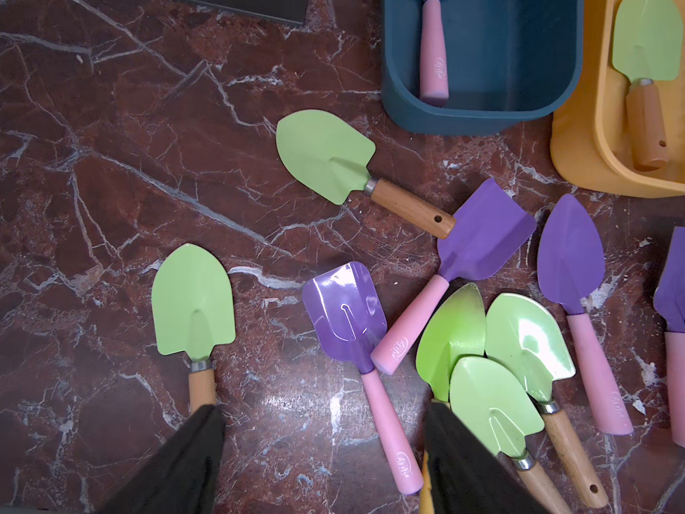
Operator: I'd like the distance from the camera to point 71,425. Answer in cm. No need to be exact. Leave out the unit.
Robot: 26
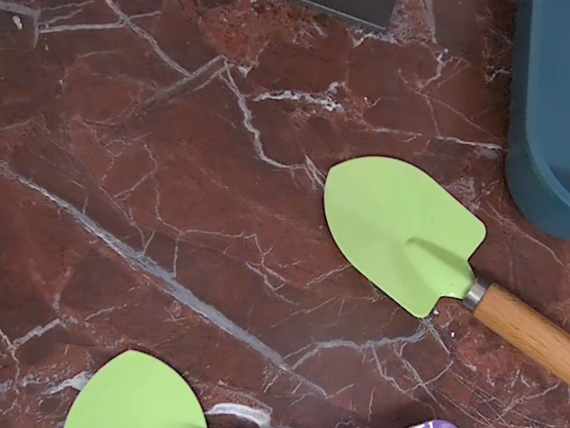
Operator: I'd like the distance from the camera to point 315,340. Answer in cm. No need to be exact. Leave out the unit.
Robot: 32
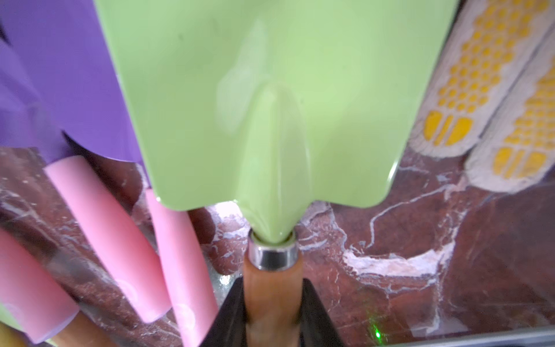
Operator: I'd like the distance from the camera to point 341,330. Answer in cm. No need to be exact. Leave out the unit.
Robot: 16
